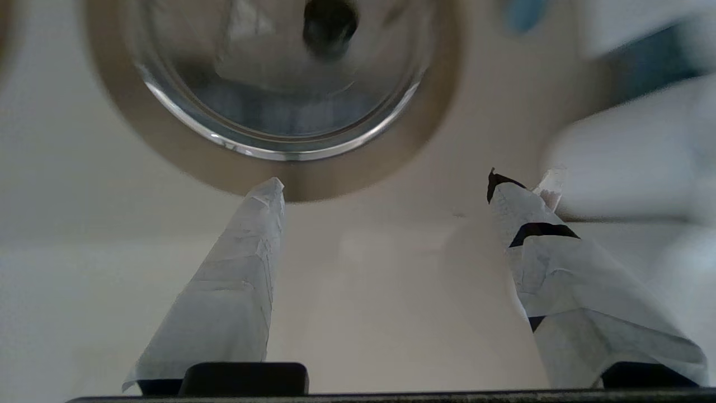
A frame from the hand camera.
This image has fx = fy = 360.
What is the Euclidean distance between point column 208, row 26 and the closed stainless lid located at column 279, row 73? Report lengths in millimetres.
About 67 millimeters.
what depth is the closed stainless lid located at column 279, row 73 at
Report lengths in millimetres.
Looks like 299 millimeters.
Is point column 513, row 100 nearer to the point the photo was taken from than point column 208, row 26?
No.
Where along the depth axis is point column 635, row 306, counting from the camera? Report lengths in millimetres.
Around 71 millimeters.
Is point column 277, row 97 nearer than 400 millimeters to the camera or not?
Yes.
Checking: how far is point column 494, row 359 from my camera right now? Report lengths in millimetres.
Roughly 309 millimeters from the viewpoint.
